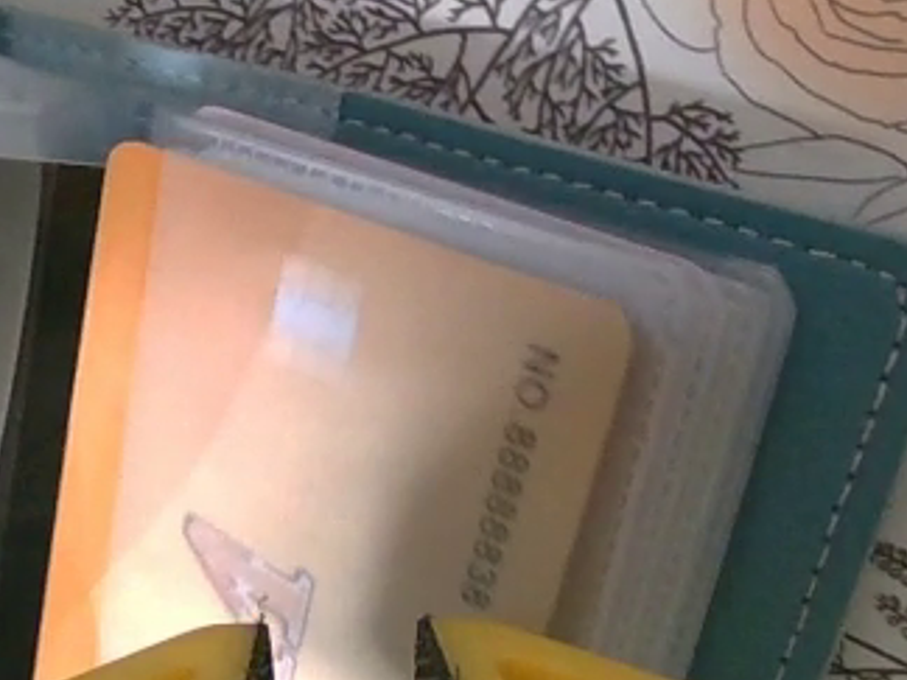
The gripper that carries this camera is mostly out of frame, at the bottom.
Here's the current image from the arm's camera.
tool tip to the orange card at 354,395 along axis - 0.014 m.
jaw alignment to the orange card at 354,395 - 0.001 m to the right, 0.019 m up.
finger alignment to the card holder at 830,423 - 0.042 m to the right, 0.018 m up.
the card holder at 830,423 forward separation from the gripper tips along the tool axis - 0.010 m.
